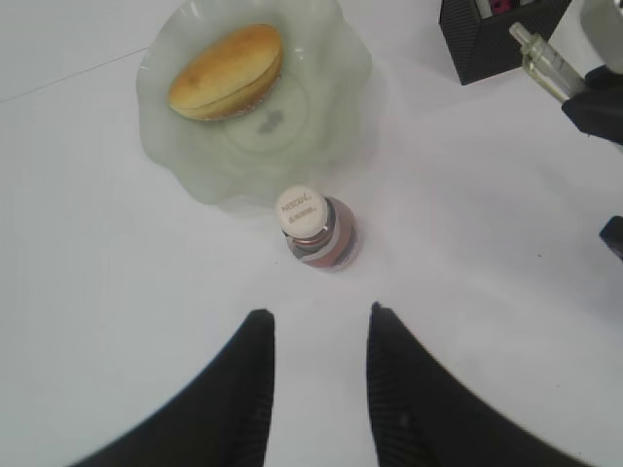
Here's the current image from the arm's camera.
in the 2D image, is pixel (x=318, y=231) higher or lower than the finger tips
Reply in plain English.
In the 2D image, pixel (x=318, y=231) appears higher than the finger tips.
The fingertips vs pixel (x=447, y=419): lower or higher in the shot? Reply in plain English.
In the shot, the fingertips appear higher than pixel (x=447, y=419).
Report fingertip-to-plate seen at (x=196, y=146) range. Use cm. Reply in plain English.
approx 38.0 centimeters
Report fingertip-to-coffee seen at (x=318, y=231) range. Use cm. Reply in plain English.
approx 17.9 centimeters
